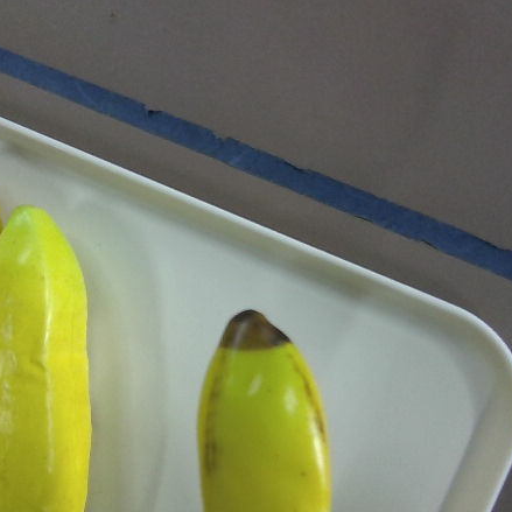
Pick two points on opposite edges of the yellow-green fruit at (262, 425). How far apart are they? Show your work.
Real span: about 3.0 cm
Opposite edges: (198, 425), (324, 425)
Apparent span = 324 - 198 = 126 px
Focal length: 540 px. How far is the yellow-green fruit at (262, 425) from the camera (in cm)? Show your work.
Depth = focal length * real span / apparent span = 540 * 3.0 / 126 = 12.9 cm
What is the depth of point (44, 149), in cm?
21.8
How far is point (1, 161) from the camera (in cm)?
22.5
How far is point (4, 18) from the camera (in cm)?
23.0
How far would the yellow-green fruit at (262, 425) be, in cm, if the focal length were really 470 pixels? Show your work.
Depth = focal length * real span / apparent span = 470 * 3.0 / 126 = 11.2 cm
